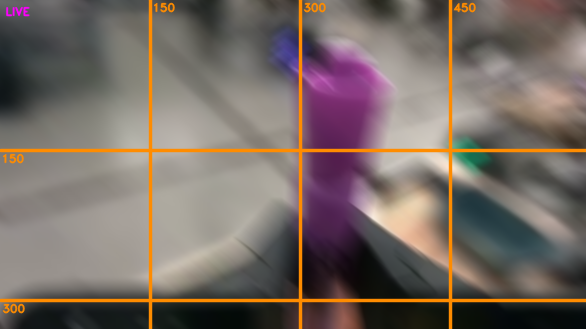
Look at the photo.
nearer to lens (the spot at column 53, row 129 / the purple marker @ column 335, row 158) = purple marker @ column 335, row 158
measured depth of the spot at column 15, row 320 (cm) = 4
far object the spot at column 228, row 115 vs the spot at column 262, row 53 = spot at column 262, row 53
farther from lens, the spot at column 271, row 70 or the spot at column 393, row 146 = spot at column 271, row 70
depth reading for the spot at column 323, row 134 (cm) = 7
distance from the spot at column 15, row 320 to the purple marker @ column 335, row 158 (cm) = 6
